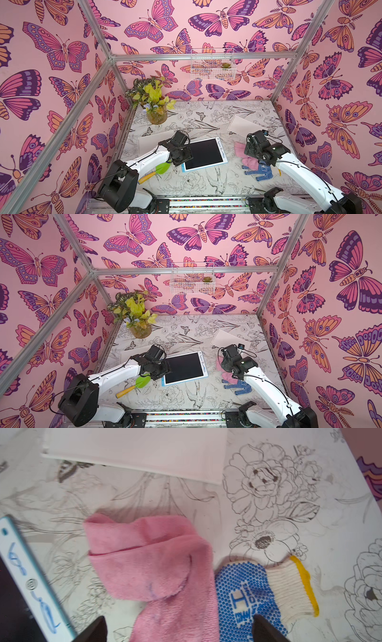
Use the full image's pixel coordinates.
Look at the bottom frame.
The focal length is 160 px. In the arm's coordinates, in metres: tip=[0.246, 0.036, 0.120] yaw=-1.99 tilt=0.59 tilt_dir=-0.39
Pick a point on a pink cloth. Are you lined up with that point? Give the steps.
Pink cloth: pixel (157, 573)
Where the gripper would land: (180, 596)
Gap right in the picture ≈ -0.026 m
Gap up in the picture ≈ 0.021 m
Picture right, in the arm's axes = (cos(yaw), sin(yaw)) = (cos(-1.99), sin(-1.99)) = (-0.407, -0.913)
Picture up, in the arm's axes = (-sin(yaw), cos(yaw)) = (0.913, -0.407)
Move = gap right × picture right + gap up × picture up = -0.026 × (-0.407, -0.913) + 0.021 × (0.913, -0.407) = (0.030, 0.015) m
Goal = tip + move = (0.246, 0.036) + (0.030, 0.015) = (0.276, 0.051) m
Distance to move = √(0.030² + 0.015²) = 0.034 m
Lined up (within 0.02 m)? 0.034 ≥ 0.02, so no
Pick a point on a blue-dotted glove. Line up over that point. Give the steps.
Blue-dotted glove: pixel (245, 600)
Where the gripper would land: (180, 596)
Gap right in the picture ≈ 0.077 m
Gap up in the picture ≈ -0.009 m
Picture right, in the arm's axes = (cos(yaw), sin(yaw)) = (cos(-1.99), sin(-1.99)) = (-0.407, -0.913)
Picture up, in the arm's axes = (-sin(yaw), cos(yaw)) = (0.913, -0.407)
Move = gap right × picture right + gap up × picture up = 0.077 × (-0.407, -0.913) + (-0.009) × (0.913, -0.407) = (-0.040, -0.067) m
Goal = tip + move = (0.246, 0.036) + (-0.040, -0.067) = (0.206, -0.031) m
Distance to move = √((-0.040)² + (-0.067)²) = 0.078 m
Lined up to begin with (within 0.02 m)? 0.078 ≥ 0.02, so no
